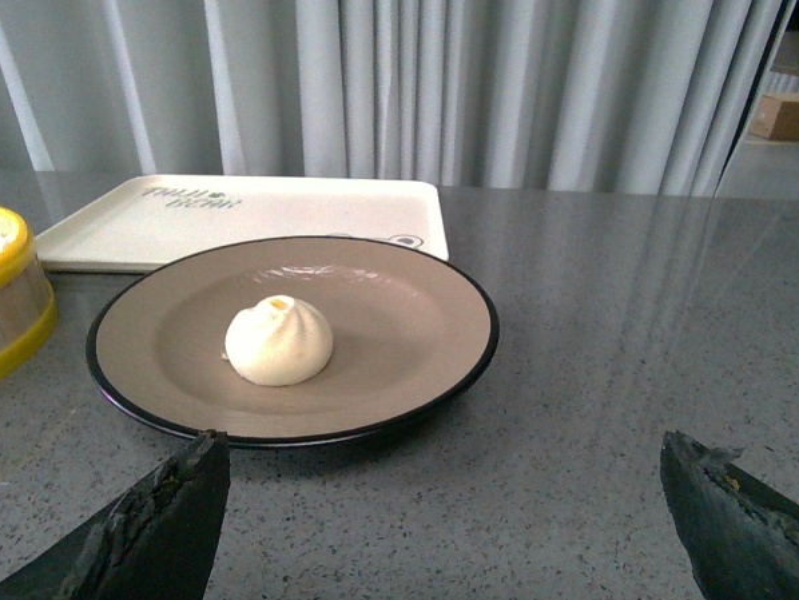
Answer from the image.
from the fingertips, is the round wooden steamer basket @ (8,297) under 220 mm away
No

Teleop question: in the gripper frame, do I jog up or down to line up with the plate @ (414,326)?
Down

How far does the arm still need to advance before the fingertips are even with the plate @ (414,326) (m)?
About 0.215 m

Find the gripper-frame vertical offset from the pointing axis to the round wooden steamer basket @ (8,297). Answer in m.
Down: 0.078 m

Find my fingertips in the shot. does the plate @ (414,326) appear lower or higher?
Higher

